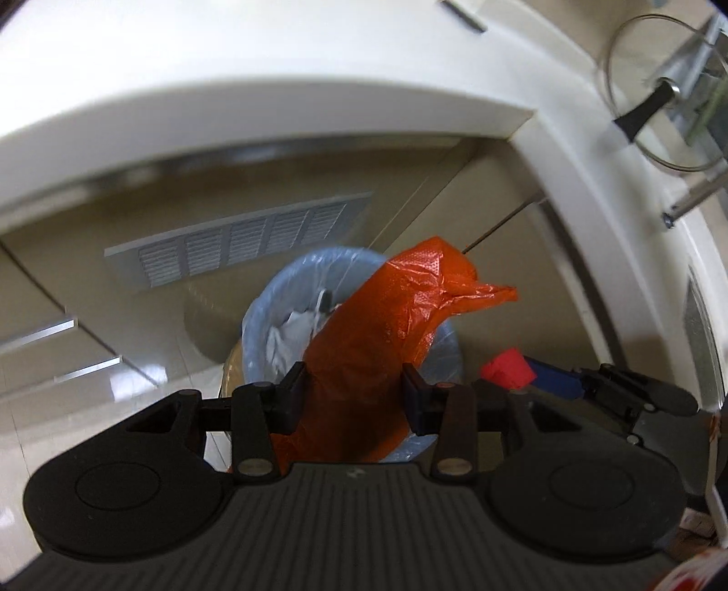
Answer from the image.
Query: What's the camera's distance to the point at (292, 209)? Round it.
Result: 26 centimeters
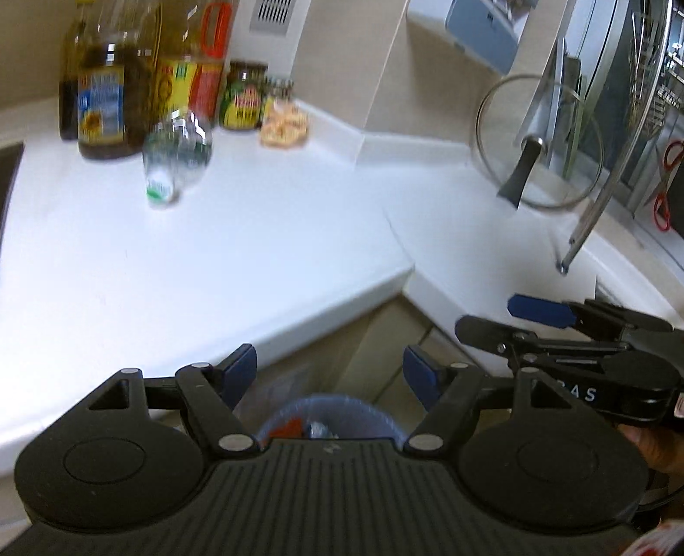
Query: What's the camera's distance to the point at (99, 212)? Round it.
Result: 25 centimeters
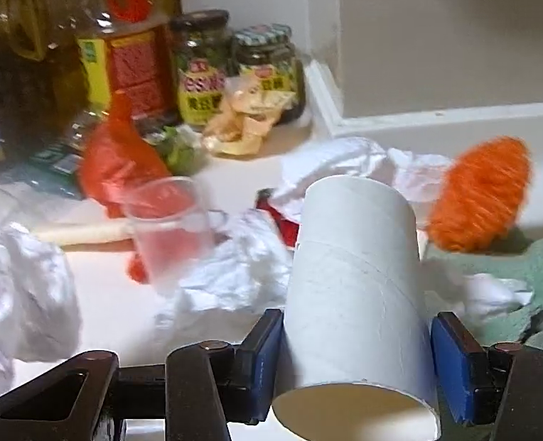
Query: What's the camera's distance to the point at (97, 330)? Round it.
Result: 32 centimeters
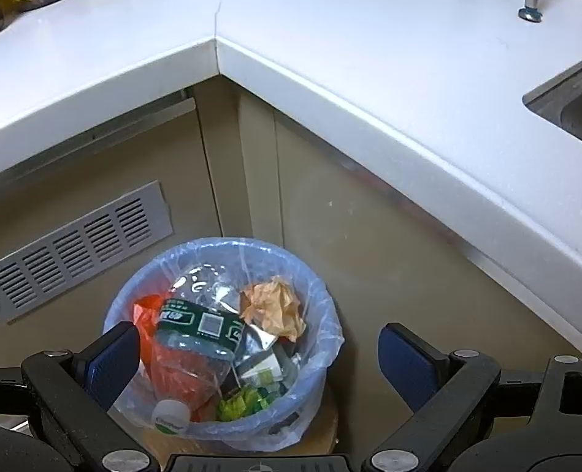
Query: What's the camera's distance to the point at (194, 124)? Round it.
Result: 45 centimeters
